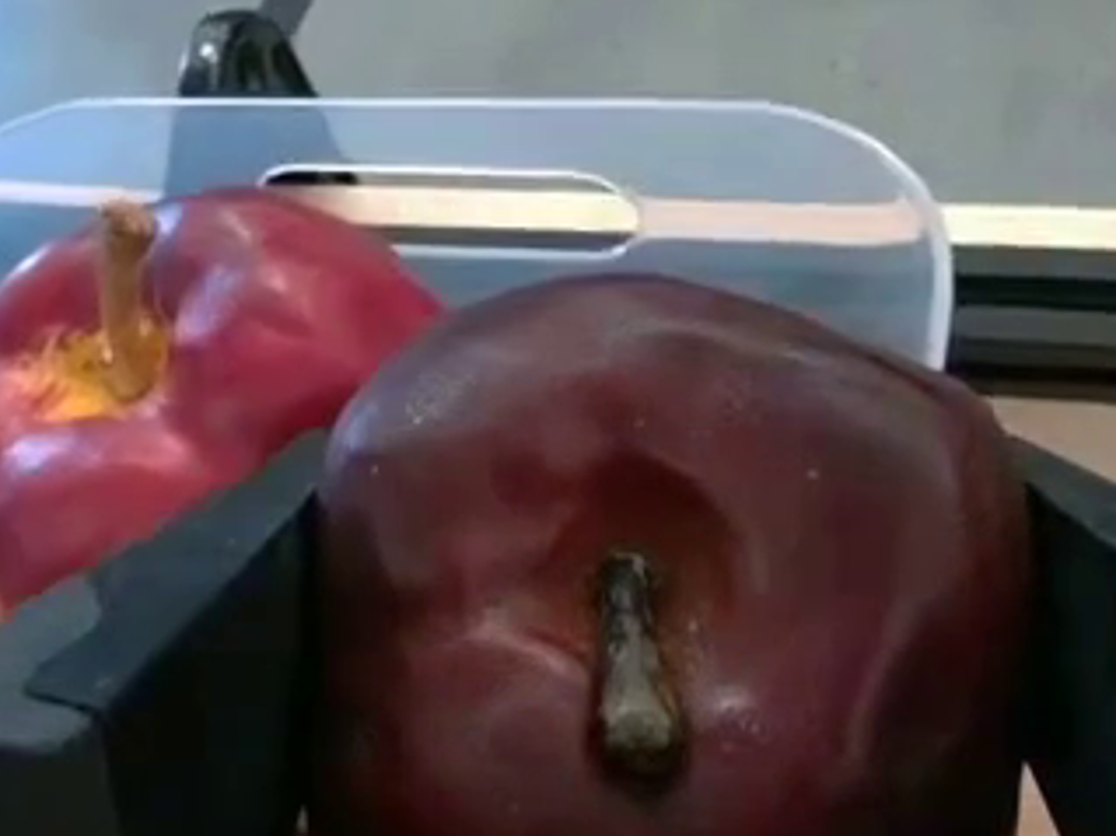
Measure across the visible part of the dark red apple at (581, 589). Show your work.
True size ≈ 5.1 cm
Opposite edges: (323, 589), (1026, 589)
Size in pixels = 1026 − 323 = 703 px
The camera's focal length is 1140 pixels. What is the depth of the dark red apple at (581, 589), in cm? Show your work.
Distance from the camera = focal length × true size / size in pixels = 1140 × 5.1 / 703 = 8.3 cm
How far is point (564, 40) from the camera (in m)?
1.528
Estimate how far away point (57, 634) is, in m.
0.066
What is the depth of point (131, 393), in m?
0.137
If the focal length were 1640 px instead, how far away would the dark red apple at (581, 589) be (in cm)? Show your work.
Distance from the camera = focal length × true size / size in pixels = 1640 × 5.1 / 703 = 11.9 cm
